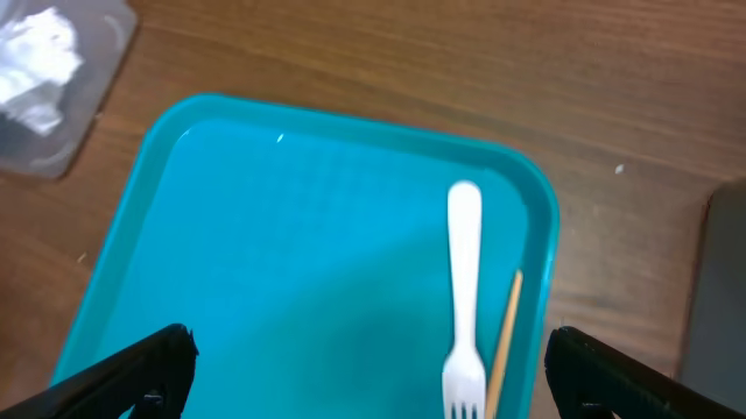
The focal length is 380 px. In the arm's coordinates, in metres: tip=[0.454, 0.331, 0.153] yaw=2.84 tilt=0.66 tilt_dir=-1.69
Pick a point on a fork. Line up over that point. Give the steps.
Fork: at (463, 290)
Where the gripper would land: (404, 313)
Error right in the image ≈ 0.037 m
Error up in the image ≈ 0.015 m
Image right, in the arm's axes = (cos(yaw), sin(yaw)) = (cos(2.84), sin(2.84)) = (-0.955, 0.297)
Image up, in the arm's axes = (-sin(yaw), cos(yaw)) = (-0.297, -0.955)
Move = error right * image right + error up * image up = 0.037 * (-0.955, 0.297) + 0.015 * (-0.297, -0.955) = (-0.040, -0.003) m
New position = tip + move = (0.454, 0.331) + (-0.040, -0.003) = (0.414, 0.328) m
Length of the move = sqrt((-0.040)^2 + (-0.003)^2) = 0.040 m
Lined up before moving (within 0.02 m)? 0.040 >= 0.02, so no
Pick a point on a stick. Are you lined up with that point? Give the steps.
Stick: at (502, 338)
Where the gripper would land: (404, 313)
Error right in the image ≈ 0.060 m
Error up in the image ≈ -0.013 m
Image right, in the arm's axes = (cos(yaw), sin(yaw)) = (cos(2.84), sin(2.84)) = (-0.955, 0.297)
Image up, in the arm's axes = (-sin(yaw), cos(yaw)) = (-0.297, -0.955)
Move = error right * image right + error up * image up = 0.060 * (-0.955, 0.297) + (-0.013) * (-0.297, -0.955) = (-0.053, 0.030) m
New position = tip + move = (0.454, 0.331) + (-0.053, 0.030) = (0.401, 0.361) m
Length of the move = sqrt((-0.053)^2 + 0.030^2) = 0.061 m
Lined up (within 0.02 m)? 0.061 >= 0.02, so no
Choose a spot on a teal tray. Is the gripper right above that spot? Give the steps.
Teal tray: at (291, 256)
Where the gripper would land: (404, 313)
Error right in the image ≈ -0.079 m
Error up in the image ≈ 0.037 m
Image right, in the arm's axes = (cos(yaw), sin(yaw)) = (cos(2.84), sin(2.84)) = (-0.955, 0.297)
Image up, in the arm's axes = (-sin(yaw), cos(yaw)) = (-0.297, -0.955)
Move = error right * image right + error up * image up = -0.079 * (-0.955, 0.297) + 0.037 * (-0.297, -0.955) = (0.064, -0.059) m
New position = tip + move = (0.454, 0.331) + (0.064, -0.059) = (0.518, 0.272) m
Length of the move = sqrt(0.064^2 + (-0.059)^2) = 0.087 m
Lined up (within 0.02 m)? 0.087 >= 0.02, so no
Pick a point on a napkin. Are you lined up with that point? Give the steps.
Napkin: at (34, 70)
Where the gripper would land: (404, 313)
Error right in the image ≈ -0.294 m
Error up in the image ≈ 0.186 m
Image right, in the arm's axes = (cos(yaw), sin(yaw)) = (cos(2.84), sin(2.84)) = (-0.955, 0.297)
Image up, in the arm's axes = (-sin(yaw), cos(yaw)) = (-0.297, -0.955)
Move = error right * image right + error up * image up = -0.294 * (-0.955, 0.297) + 0.186 * (-0.297, -0.955) = (0.226, -0.265) m
New position = tip + move = (0.454, 0.331) + (0.226, -0.265) = (0.680, 0.066) m
Length of the move = sqrt(0.226^2 + (-0.265)^2) = 0.348 m
Lined up (within 0.02 m)? 0.348 >= 0.02, so no
